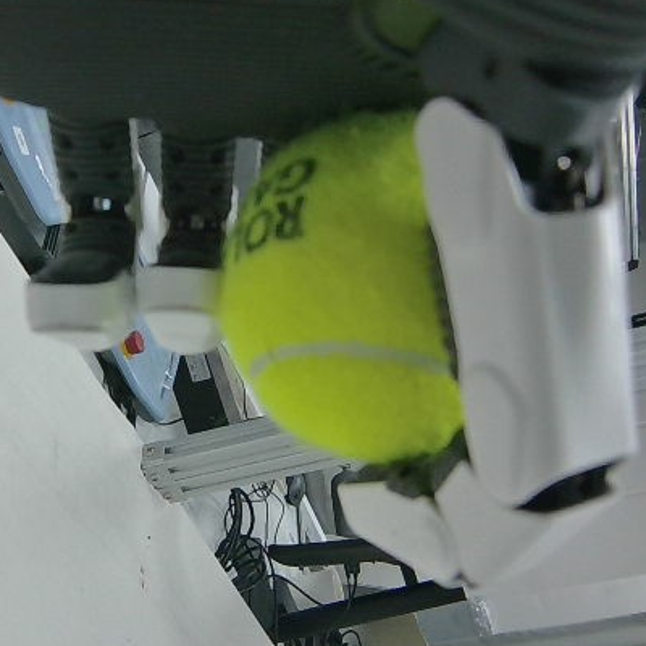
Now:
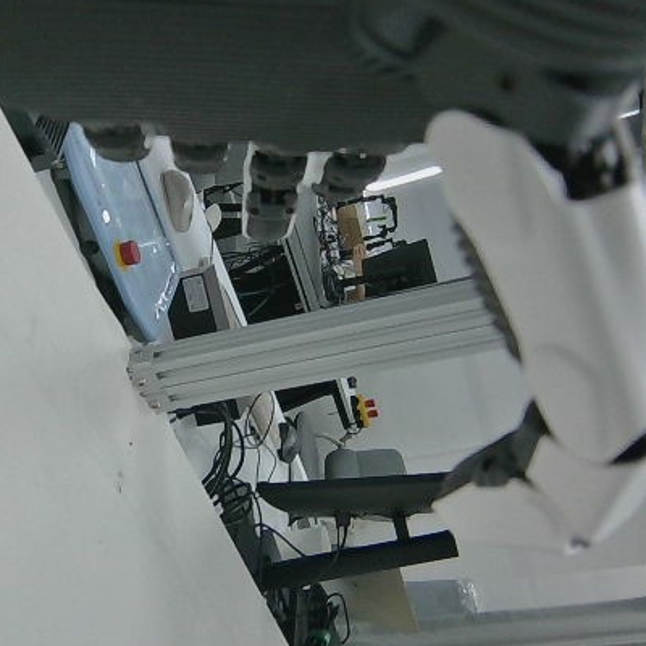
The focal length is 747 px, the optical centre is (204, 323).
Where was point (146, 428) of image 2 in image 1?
[162, 520]
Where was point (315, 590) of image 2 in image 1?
[330, 632]
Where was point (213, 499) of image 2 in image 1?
[227, 566]
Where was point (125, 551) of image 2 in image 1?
[150, 644]
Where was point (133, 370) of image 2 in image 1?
[146, 467]
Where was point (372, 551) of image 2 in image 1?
[382, 597]
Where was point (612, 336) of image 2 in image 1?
moved
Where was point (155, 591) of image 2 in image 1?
out of view
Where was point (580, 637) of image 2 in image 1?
out of view
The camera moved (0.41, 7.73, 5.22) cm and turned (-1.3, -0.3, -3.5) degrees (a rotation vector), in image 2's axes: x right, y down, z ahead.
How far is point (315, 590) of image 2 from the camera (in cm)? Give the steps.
Match in image 1: (330, 632)
Lens distortion: small
With the camera's turn undone = (330, 632) rotated by (1.3, 0.3, 3.5) degrees = (314, 620)
Disparity in y = 620 - 590 = 30 px
Pixels from centre = 620 - 323 = 297 px
Depth = (focal length × move down - pixels from centre × move ahead) / disparity = (747 × 7.73 - 297 × 5.22) / 30 = (5774.31 - 1550.34) / 30 = 4223.97 / 30 = 140.8 cm
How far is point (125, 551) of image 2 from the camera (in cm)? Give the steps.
Match in image 1: (150, 644)
Lens distortion: small
With the camera's turn undone = (150, 644) rotated by (1.3, 0.3, 3.5) degrees = (136, 620)
Disparity in y = 620 - 551 = 69 px
Pixels from centre = 620 - 323 = 297 px
Depth = (focal length × move down - pixels from centre × move ahead) / disparity = (747 × 7.73 - 297 × 5.22) / 69 = (5774.31 - 1550.34) / 69 = 4223.97 / 69 = 61.2 cm
